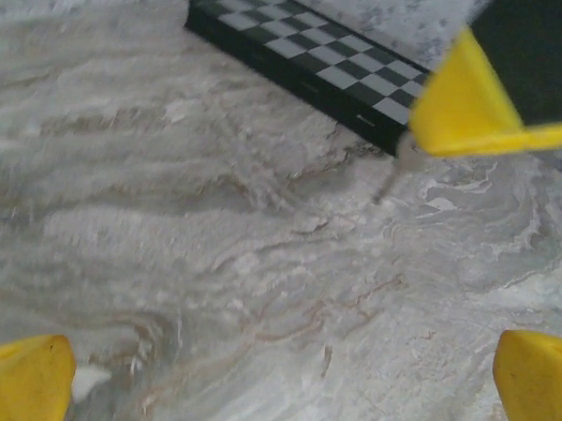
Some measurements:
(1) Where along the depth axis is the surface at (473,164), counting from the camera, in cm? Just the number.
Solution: 52.2
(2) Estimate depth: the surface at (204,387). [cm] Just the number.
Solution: 25.3
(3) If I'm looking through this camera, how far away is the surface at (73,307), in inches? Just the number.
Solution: 10.4
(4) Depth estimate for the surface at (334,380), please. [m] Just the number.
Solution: 0.277
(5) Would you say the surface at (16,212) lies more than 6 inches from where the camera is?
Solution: Yes
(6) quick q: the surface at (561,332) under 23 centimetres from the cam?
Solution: No
